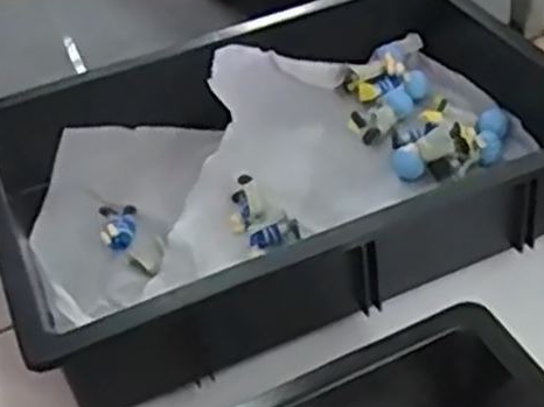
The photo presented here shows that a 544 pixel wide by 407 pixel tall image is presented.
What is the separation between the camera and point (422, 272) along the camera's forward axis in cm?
65.5

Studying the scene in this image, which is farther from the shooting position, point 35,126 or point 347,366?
point 35,126

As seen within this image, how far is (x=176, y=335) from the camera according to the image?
1.915 feet

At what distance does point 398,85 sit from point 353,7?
0.276 ft

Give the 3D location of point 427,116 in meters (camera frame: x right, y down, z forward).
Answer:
(0.133, -0.075, 0.776)

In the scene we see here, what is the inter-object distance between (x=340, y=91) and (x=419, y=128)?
118mm

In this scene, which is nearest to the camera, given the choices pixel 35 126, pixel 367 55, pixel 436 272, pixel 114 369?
pixel 114 369

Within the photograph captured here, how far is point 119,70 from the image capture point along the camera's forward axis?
2.598ft

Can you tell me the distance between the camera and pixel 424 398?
557 millimetres

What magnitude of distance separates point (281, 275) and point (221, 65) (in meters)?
0.244

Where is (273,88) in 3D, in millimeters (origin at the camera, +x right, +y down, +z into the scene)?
(2, -103, 814)

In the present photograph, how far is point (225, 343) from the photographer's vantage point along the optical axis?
2.039 feet

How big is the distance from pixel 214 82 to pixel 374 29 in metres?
0.188

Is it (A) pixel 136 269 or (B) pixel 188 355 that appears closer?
(B) pixel 188 355

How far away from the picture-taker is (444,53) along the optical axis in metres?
0.873

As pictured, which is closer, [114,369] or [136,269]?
[114,369]

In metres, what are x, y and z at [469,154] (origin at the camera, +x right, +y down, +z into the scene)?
(0.160, -0.040, 0.738)

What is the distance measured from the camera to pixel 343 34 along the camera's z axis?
84.7 centimetres

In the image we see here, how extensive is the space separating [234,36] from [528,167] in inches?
11.93

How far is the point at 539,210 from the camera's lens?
26.19 inches

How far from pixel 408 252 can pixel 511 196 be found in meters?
0.083

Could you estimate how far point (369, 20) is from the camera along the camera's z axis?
0.849 meters

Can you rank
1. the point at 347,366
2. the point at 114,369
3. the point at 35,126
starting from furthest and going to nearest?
the point at 35,126, the point at 114,369, the point at 347,366
